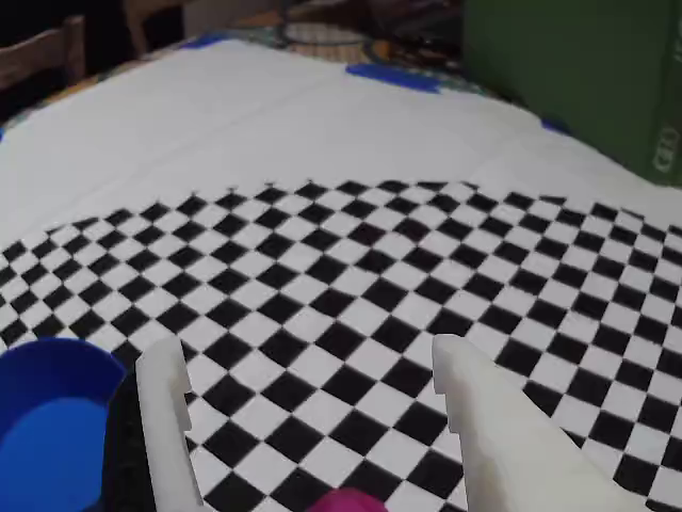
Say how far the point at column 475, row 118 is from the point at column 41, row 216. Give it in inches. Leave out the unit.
15.2
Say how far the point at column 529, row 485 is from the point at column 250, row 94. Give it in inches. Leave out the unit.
21.4
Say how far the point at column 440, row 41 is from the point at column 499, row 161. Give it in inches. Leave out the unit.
12.1
